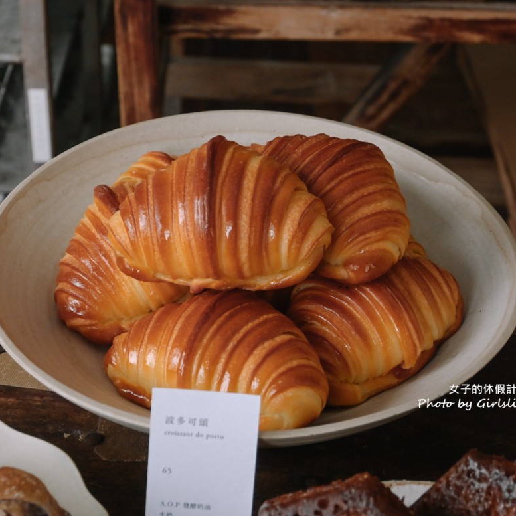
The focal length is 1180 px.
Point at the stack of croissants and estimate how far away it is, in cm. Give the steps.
Location: (257, 278)
Opposite edges: (60, 262), (460, 293)
Size in the image = √((460 − 60)² + (293 − 262)²) = 401 px
Physical size ≈ 23.0 cm
Depth = focal length × physical size ÷ size in the image = 1180 × 23.0 ÷ 401 = 67.7 cm
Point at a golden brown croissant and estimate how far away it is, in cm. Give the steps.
Location: (223, 356)
Opposite edges: (114, 339), (323, 372)
Size in the image = √((323 − 114)² + (372 − 339)²) = 212 px
Physical size ≈ 11.7 cm
Depth = focal length × physical size ÷ size in the image = 1180 × 11.7 ÷ 212 = 65.1 cm
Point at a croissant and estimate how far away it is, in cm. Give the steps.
Location: (220, 222)
Opposite edges: (107, 223), (328, 222)
Size in the image = √((328 − 107)² + (223 − 222)²) = 221 px
Physical size ≈ 12.4 cm
Depth = focal length × physical size ÷ size in the image = 1180 × 12.4 ÷ 221 = 66.2 cm
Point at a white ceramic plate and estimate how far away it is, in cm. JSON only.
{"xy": [103, 157], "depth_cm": 80.2}
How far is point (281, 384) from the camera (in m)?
0.637
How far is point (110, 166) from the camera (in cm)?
80.2
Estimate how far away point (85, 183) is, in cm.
79.2
